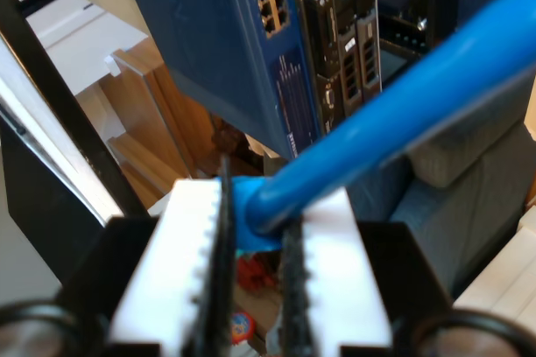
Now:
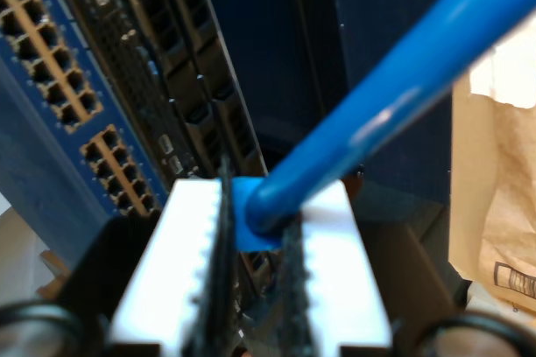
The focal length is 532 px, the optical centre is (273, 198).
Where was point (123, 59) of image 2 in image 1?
out of view
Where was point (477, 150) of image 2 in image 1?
out of view
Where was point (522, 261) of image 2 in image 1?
out of view
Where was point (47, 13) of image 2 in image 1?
out of view
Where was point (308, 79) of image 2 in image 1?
out of view
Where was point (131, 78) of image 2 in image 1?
out of view
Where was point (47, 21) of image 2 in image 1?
out of view
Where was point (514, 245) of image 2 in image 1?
out of view
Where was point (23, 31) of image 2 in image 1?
out of view
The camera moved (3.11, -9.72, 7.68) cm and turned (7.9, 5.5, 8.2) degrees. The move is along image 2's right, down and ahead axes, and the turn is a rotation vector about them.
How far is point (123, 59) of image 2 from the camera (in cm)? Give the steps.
In image 1: out of view, so can't triangulate
Depth by eye ≈ 31.2 cm
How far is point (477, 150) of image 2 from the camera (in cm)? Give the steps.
In image 1: out of view, so can't triangulate
Depth by eye ≈ 43.0 cm
